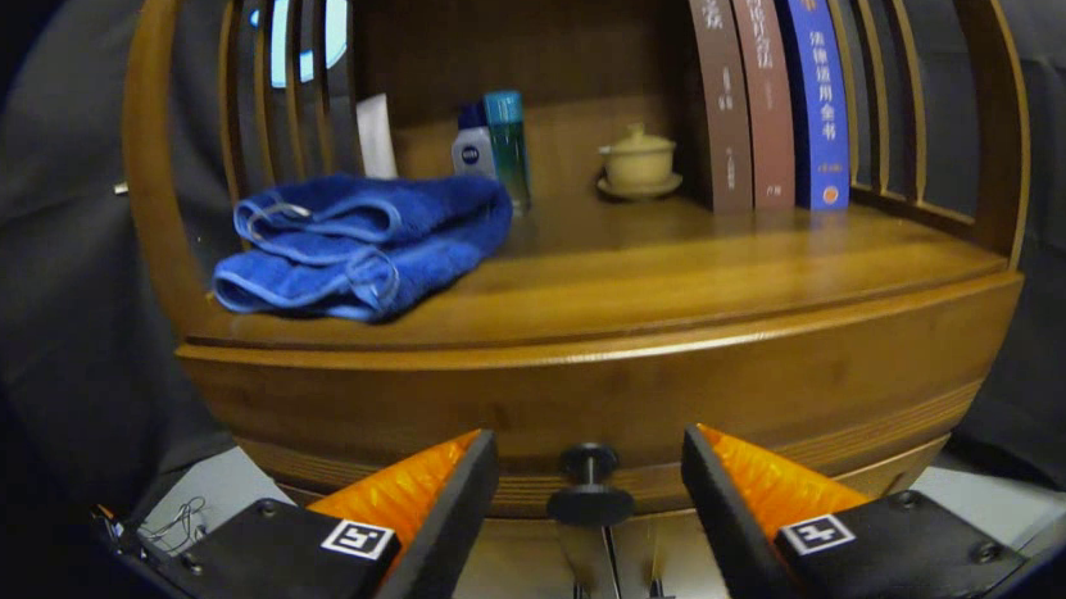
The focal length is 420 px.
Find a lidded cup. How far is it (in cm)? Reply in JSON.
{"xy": [639, 160], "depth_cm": 39.3}
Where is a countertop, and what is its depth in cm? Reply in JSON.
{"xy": [684, 278], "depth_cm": 21.0}
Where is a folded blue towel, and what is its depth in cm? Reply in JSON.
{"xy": [363, 245], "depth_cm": 21.1}
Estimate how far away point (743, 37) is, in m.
0.282
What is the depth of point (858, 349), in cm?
15.7
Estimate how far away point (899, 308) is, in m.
0.154
